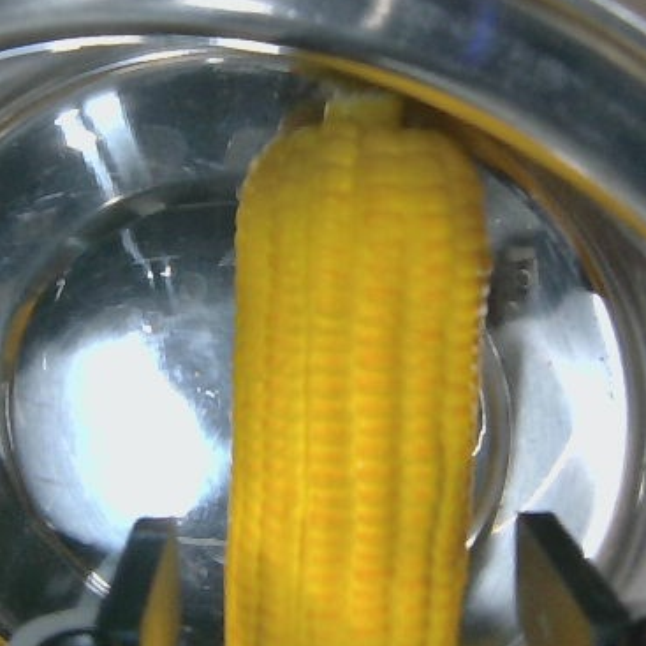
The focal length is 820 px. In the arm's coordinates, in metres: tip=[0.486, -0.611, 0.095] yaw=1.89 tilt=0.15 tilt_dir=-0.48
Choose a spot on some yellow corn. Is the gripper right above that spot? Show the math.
Yellow corn: pixel (359, 217)
Spot straight below the gripper: (344, 553)
Gap right in the image ≈ 0.003 m
Gap up in the image ≈ 0.066 m
Image right, in the arm's axes = (cos(yaw), sin(yaw)) = (cos(1.89), sin(1.89)) = (-0.314, 0.949)
Image up, in the arm's axes = (-sin(yaw), cos(yaw)) = (-0.949, -0.314)
Move = gap right * image right + gap up * image up = 0.003 * (-0.314, 0.949) + 0.066 * (-0.949, -0.314) = (-0.064, -0.018) m
Goal = tip + move = (0.486, -0.611) + (-0.064, -0.018) = (0.422, -0.629) m
Length of the move = sqrt((-0.064)^2 + (-0.018)^2) = 0.066 m
Lined up (within 0.02 m)? 0.066 >= 0.02, so no
